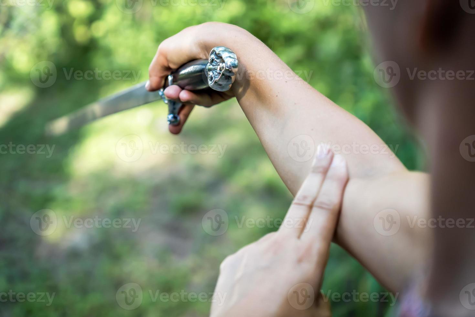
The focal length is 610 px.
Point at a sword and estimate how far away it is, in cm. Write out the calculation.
Pixel: (139, 96)
Endpoints: (45, 131), (236, 63)
Size in the image = √((236 - 45)² + (131 - 63)²) = 203 px
True size ≈ 23.9 cm
Depth = focal length · true size / size in the image = 610 · 23.9 / 203 = 71.8 cm
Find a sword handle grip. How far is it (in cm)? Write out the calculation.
Pixel: (204, 76)
Endpoints: (165, 102), (234, 53)
Size in the image = √((234 - 165)² + (102 - 53)²) = 85 px
True size ≈ 8.4 cm
Depth = focal length · true size / size in the image = 610 · 8.4 / 85 = 60.3 cm
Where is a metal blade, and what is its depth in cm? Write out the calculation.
Pixel: (104, 108)
Endpoints: (46, 130), (162, 91)
Size in the image = √((162 - 46)² + (130 - 91)²) = 122 px
True size ≈ 17.0 cm
Depth = focal length · true size / size in the image = 610 · 17.0 / 122 = 85.0 cm
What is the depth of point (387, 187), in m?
0.53
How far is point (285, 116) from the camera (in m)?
0.60
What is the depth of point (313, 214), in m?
0.55
